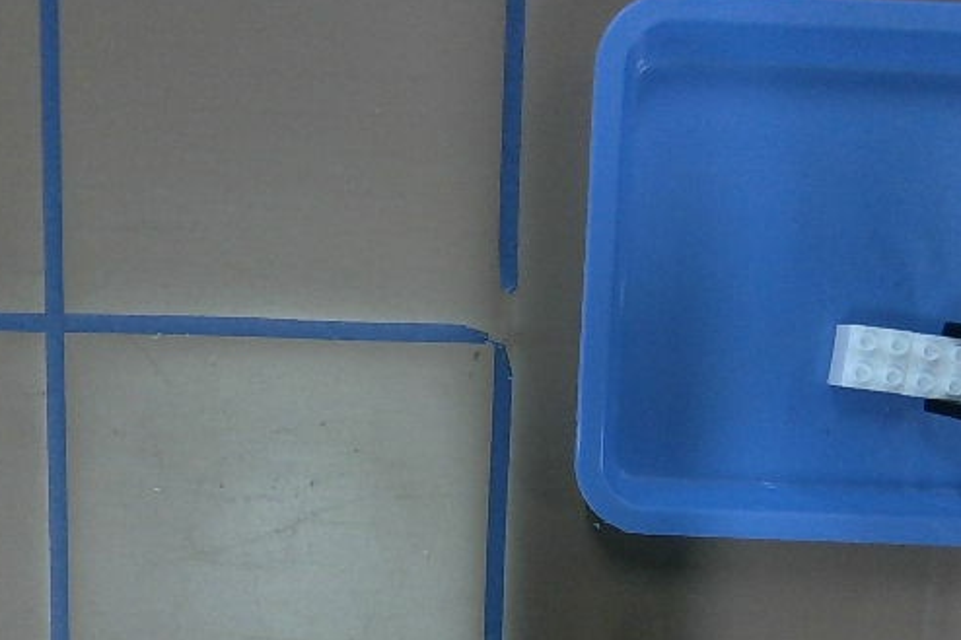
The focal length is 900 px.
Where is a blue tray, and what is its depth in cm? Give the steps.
Pixel: (812, 164)
Endpoints: (825, 539), (848, 0)
Size in the image = sqrt((848 - 825)**2 + (539 - 0)**2) = 539 px
Physical size ~ 26.3 cm
Depth = focal length * physical size / size in the image = 900 * 26.3 / 539 = 43.9 cm
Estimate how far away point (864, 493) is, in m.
0.485
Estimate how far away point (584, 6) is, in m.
0.461
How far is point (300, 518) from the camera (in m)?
0.492
